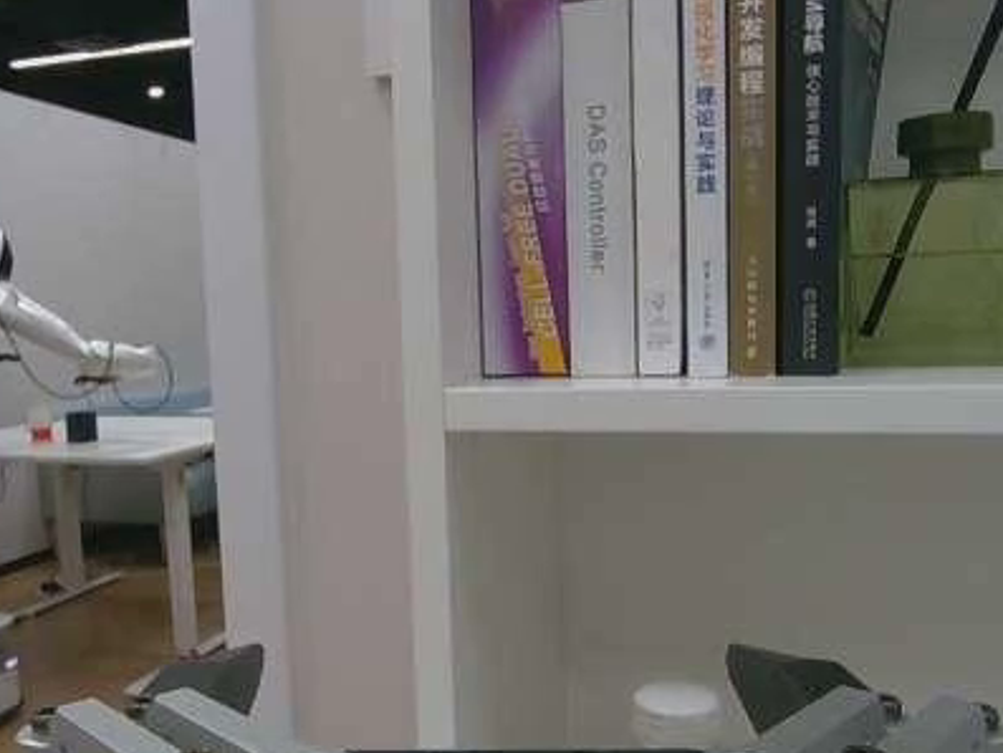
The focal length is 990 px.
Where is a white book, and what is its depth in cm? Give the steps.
Location: (597, 49)
Opposite edges: (568, 188), (633, 186)
Span in the image = √((633 - 568)² + (188 - 186)²) = 65 px
Actual span ≈ 3.0 cm
Depth = focal length × actual span / span in the image = 990 × 3.0 / 65 = 45.7 cm
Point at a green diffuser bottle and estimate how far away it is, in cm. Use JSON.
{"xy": [951, 243], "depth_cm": 45.7}
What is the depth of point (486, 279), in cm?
47.6
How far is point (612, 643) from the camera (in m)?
0.667
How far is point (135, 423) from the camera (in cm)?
367.5
